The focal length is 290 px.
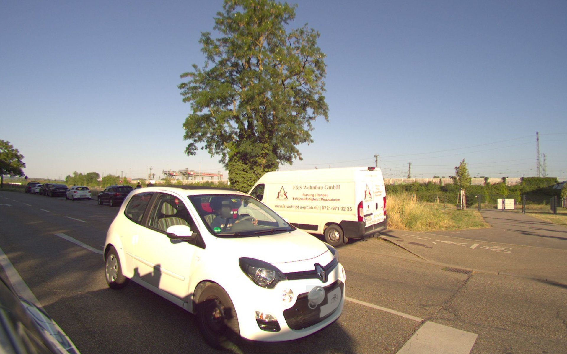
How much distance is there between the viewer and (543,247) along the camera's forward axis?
923 centimetres

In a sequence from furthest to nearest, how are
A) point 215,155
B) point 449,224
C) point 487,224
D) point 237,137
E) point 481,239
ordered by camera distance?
point 215,155, point 237,137, point 487,224, point 449,224, point 481,239

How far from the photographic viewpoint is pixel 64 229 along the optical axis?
9898mm

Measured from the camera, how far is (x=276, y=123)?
2088cm

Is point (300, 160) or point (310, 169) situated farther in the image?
point (300, 160)

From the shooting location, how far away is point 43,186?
4089 cm

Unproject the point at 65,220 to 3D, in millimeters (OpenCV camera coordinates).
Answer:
(-8983, 1827, 12373)

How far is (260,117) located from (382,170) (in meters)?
12.2

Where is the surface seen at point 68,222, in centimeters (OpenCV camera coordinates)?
(-843, 181, 1181)

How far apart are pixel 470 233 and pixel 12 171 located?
89.4m

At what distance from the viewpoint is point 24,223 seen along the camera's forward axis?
11.1 meters

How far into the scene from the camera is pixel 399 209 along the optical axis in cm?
1384

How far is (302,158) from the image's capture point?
2210cm

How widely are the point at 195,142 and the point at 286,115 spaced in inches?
287

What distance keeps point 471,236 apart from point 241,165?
14543mm

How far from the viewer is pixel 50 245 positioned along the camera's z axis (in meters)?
7.02

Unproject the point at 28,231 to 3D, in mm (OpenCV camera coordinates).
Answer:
(-7834, 1670, 9194)

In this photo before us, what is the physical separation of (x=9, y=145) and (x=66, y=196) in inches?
2185

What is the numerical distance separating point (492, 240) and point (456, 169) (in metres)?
26.3

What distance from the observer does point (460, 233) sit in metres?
12.0

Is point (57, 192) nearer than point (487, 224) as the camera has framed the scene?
No

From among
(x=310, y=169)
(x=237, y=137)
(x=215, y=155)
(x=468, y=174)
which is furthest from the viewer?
(x=468, y=174)

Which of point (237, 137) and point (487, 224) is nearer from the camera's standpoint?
point (487, 224)
